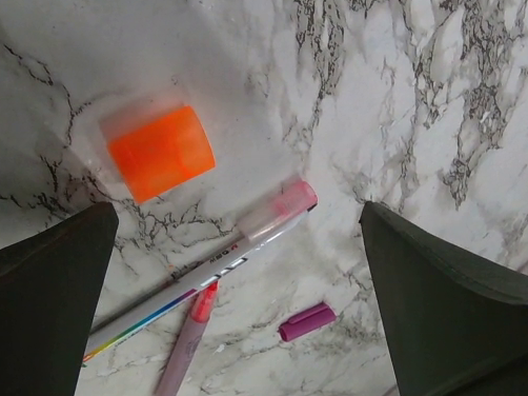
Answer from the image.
width of the orange cap at (x=159, y=156), in centimetres? A rough figure will do. 3
I want the one farther from the camera, the magenta cap at (x=318, y=316) or the slim pink pen at (x=182, y=354). magenta cap
What's the distance from my viewpoint to the orange cap at (x=159, y=156), in centimetres? A rough figure will do. 14
